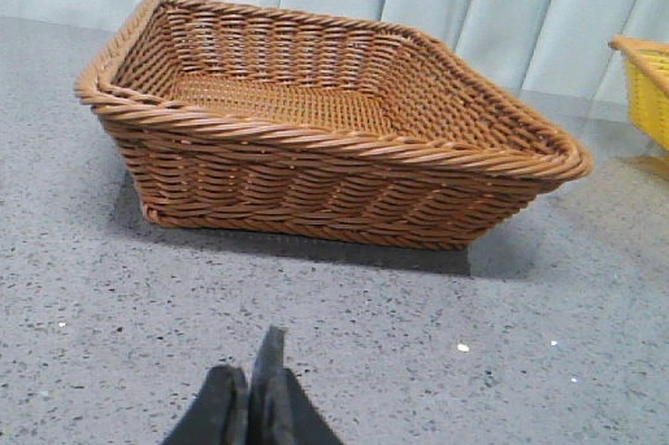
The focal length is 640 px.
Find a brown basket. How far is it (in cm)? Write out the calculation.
Location: (321, 130)
Edge pixels: (82, 103), (586, 147)
Size in pixels = √((586 − 82)² + (147 − 103)²) = 506 px
Physical size ≈ 23.4 cm
Depth = focal length × physical size ÷ size in pixels = 640 × 23.4 ÷ 506 = 29.6 cm
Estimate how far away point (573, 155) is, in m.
0.29
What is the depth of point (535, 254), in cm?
35.5
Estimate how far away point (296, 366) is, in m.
0.24
